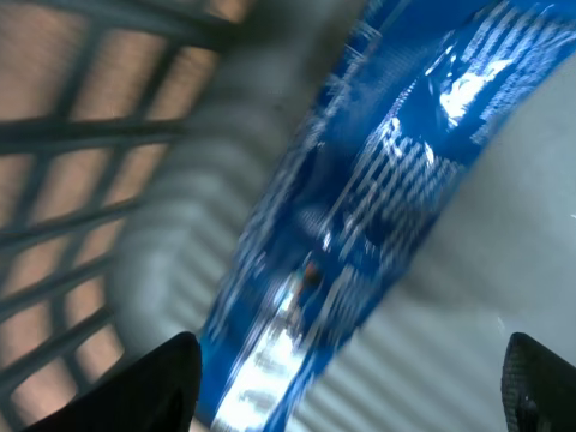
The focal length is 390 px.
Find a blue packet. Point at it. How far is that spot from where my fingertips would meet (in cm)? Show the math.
Where the fingertips would meet: pixel (342, 355), depth ≈ 9.5 cm
Blue packet: pixel (438, 67), depth ≈ 11.8 cm
Forward = object depth - fingertip depth = 11.8 - 9.5 = 2.3 cm
Right of the fingertips ≈ 2.9 cm
Down from the fingertips ≈ -7.9 cm
Straight-line distance = sqrt(forward^2 + right^2 + down^2) = sqrt(2.3^2 + 2.9^2 + (-7.9)^2) = 8.7 cm
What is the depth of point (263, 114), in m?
0.141
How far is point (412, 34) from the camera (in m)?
0.116
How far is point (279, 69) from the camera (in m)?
0.134
